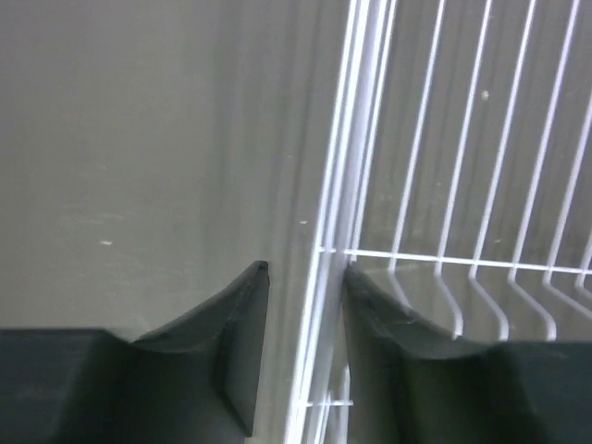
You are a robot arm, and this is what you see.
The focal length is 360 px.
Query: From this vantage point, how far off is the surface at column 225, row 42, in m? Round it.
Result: 0.22 m or so.
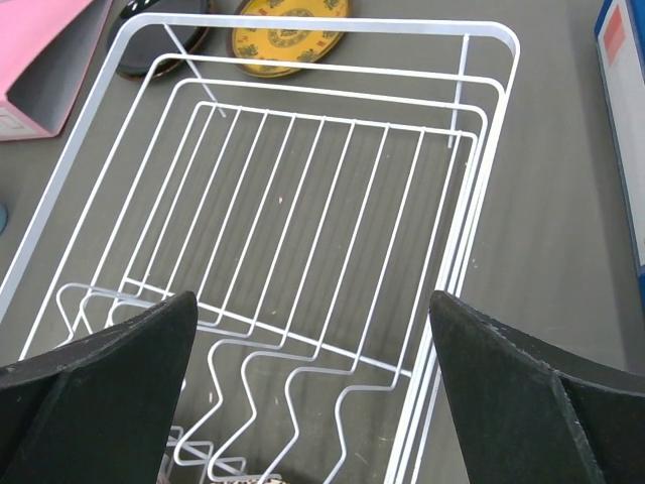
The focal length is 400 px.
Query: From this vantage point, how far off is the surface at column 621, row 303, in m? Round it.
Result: 0.26 m or so.
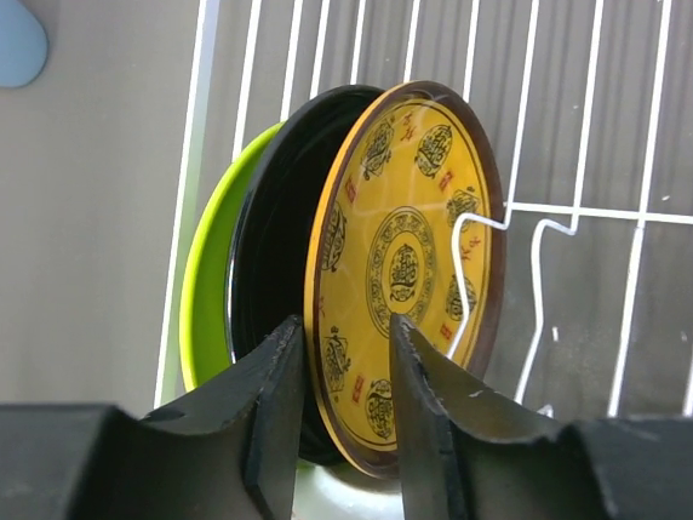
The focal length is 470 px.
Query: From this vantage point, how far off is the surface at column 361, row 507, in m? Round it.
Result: 0.17 m or so.
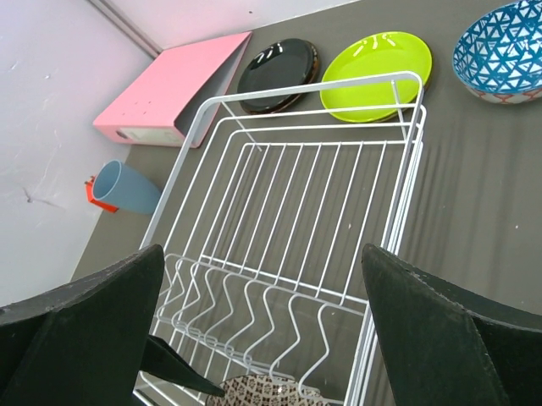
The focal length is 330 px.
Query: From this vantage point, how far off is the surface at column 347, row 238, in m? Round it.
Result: 0.41 m or so.
